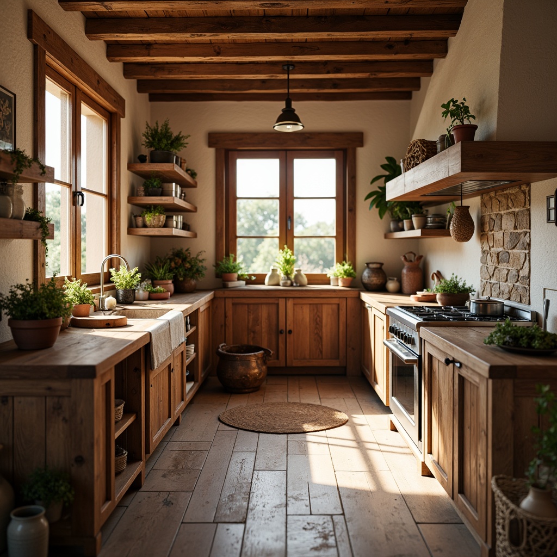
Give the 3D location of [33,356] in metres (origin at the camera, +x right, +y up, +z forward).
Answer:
(-1.09, -0.35, 2.45)

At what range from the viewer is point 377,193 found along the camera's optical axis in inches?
225

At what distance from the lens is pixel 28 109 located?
312 centimetres

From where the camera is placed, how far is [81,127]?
4191 mm

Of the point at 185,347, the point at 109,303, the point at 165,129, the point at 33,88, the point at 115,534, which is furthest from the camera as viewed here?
the point at 165,129

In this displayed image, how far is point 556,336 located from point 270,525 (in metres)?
1.58

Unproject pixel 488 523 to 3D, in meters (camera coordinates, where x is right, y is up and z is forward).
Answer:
(0.84, -0.98, 2.21)

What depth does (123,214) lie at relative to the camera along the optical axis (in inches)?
193

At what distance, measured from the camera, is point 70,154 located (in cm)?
388

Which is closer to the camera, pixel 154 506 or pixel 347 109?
pixel 154 506

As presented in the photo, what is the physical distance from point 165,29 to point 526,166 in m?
2.79

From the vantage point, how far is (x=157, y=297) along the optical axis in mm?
4758

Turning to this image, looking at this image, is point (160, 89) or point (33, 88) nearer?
point (33, 88)

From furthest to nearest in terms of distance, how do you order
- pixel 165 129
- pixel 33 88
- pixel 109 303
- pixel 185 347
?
1. pixel 165 129
2. pixel 185 347
3. pixel 109 303
4. pixel 33 88

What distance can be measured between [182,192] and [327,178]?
160 cm

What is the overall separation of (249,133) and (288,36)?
182cm

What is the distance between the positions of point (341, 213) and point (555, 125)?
3121mm

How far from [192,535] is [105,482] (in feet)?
1.54

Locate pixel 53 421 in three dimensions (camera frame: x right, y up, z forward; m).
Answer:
(-0.95, -0.60, 2.32)

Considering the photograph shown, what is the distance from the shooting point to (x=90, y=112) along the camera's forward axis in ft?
14.2

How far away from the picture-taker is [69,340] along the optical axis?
2855 millimetres

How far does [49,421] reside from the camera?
232 cm

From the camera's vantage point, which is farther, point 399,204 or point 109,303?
point 399,204
